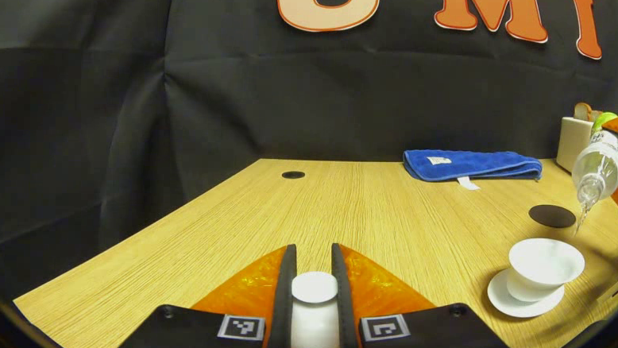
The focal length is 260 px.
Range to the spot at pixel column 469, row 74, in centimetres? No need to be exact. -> Maybe 49 centimetres.
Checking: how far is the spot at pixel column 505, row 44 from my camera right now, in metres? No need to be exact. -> About 0.41 metres.
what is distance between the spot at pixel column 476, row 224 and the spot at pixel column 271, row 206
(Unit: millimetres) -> About 345 millimetres, straight-line.
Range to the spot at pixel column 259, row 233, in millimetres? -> 350 millimetres from the camera.
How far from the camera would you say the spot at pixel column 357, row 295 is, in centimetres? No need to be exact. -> Around 10 centimetres.
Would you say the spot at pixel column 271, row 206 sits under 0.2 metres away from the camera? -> No
